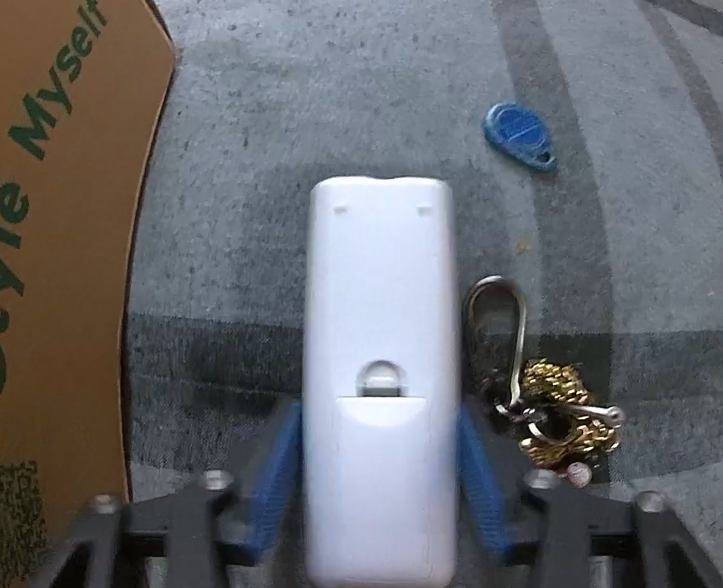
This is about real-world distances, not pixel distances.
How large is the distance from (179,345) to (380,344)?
6.8 centimetres

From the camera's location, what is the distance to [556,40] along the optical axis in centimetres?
14.8

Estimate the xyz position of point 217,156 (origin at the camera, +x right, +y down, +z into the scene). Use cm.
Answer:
(-5.6, -5.4, 13.8)

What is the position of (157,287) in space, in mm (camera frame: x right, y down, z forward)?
(-72, -3, 125)

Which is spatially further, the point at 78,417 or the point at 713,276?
the point at 713,276

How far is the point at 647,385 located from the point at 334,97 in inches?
6.32

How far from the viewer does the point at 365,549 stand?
89 mm

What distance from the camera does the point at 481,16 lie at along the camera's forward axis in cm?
15.3

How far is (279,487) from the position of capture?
0.08 m

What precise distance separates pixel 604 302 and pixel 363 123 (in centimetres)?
10.9

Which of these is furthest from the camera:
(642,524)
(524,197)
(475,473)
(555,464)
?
(524,197)

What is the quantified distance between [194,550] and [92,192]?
10.9 cm

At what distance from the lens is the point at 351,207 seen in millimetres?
117

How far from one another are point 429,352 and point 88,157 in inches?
4.86

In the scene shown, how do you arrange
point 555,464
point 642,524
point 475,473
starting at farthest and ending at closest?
1. point 555,464
2. point 475,473
3. point 642,524

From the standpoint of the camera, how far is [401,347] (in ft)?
0.34

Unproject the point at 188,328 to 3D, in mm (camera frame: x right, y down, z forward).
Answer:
(-58, 11, 121)

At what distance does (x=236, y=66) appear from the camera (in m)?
0.15

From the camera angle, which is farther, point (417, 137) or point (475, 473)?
point (417, 137)

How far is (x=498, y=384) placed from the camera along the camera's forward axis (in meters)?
0.11

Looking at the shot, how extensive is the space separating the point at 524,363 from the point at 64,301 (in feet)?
0.47

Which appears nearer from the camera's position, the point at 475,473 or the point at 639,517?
the point at 639,517

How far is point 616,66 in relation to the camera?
0.468 ft
